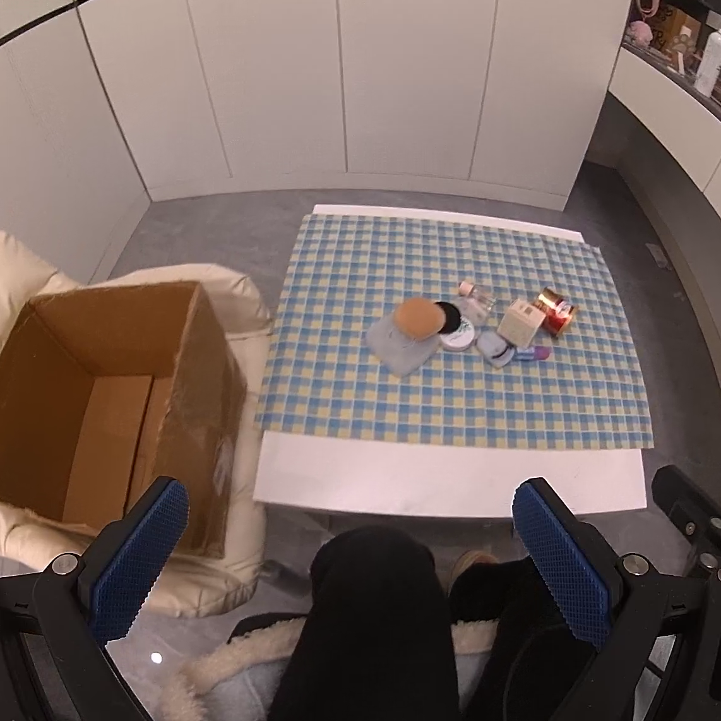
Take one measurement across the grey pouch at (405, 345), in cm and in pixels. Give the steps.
Actual size ≈ 8.4 cm
Opposite edges: (380, 319), (423, 363)
Size in the image = √((423 - 380)² + (363 - 319)²) = 62 px
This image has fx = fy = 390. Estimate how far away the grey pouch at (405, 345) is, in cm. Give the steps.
Distance from the camera = focal length · actual size / size in the image = 390 · 8.4 / 62 = 52.8 cm
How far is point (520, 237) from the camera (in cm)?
64.2
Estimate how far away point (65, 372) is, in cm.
49.3
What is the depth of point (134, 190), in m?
1.32
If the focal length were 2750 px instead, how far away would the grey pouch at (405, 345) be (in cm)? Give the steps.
Distance from the camera = focal length · actual size / size in the image = 2750 · 8.4 / 62 = 372.6 cm
